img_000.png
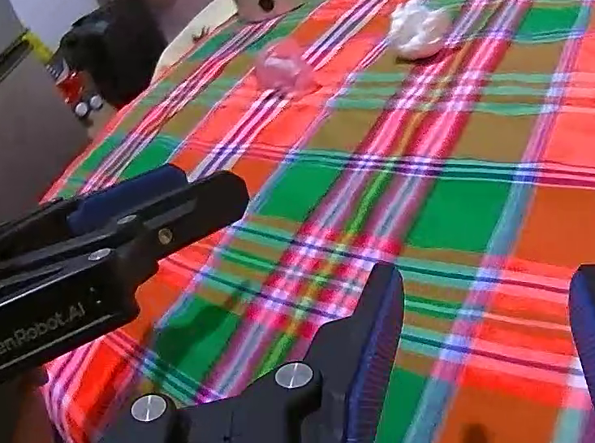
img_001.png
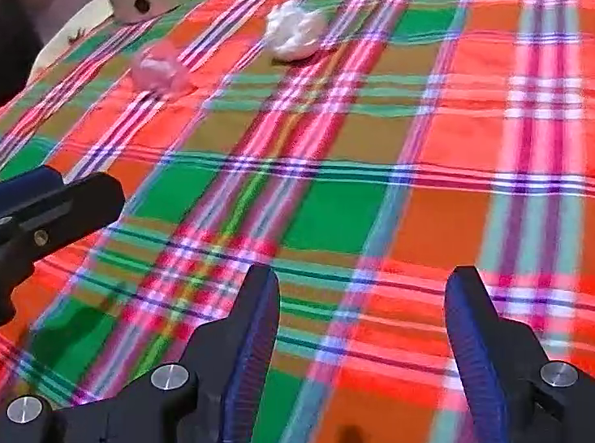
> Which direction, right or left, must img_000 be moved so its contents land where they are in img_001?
Left
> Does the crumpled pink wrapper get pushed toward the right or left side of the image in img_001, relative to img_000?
Left
